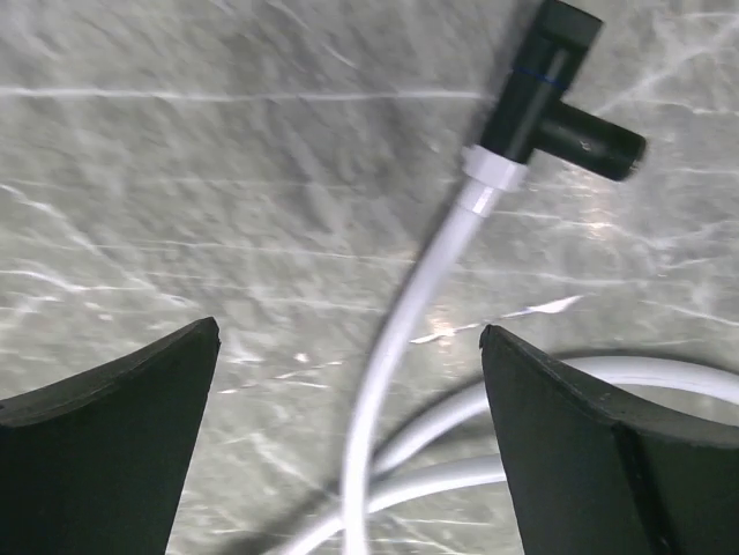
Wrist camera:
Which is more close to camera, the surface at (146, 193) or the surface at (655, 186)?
surface at (655, 186)

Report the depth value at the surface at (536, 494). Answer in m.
0.102

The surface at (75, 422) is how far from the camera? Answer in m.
0.078

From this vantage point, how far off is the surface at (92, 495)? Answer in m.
0.083

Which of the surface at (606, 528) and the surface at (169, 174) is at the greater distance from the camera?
surface at (169, 174)

